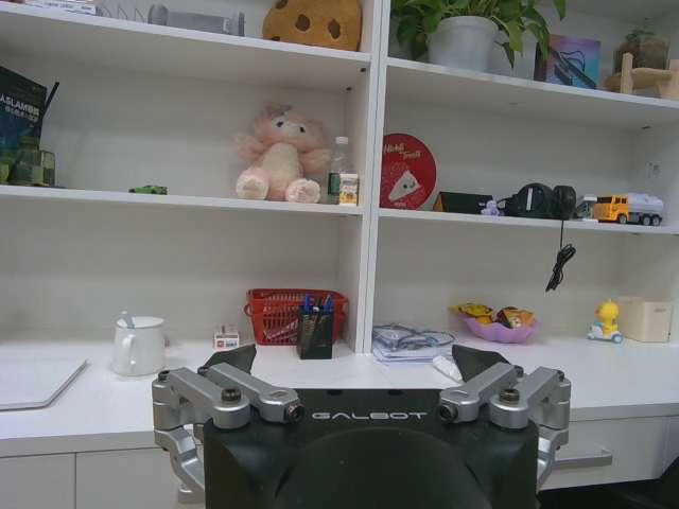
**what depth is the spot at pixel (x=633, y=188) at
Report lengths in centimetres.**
Roughly 137.1 cm.

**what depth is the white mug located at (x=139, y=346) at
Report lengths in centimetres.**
Roughly 76.4 cm.

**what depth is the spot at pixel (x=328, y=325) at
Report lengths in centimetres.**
Roughly 92.6 cm.

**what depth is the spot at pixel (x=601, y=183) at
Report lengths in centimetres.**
Roughly 137.2 cm.

